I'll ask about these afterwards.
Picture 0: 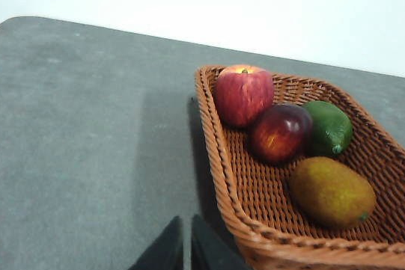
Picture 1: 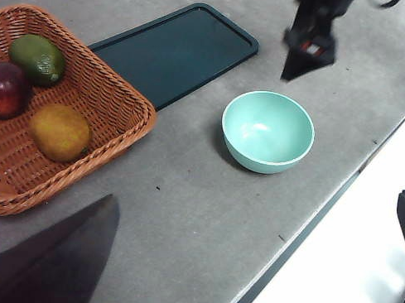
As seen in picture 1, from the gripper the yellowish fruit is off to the left.
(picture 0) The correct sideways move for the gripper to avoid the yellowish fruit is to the left.
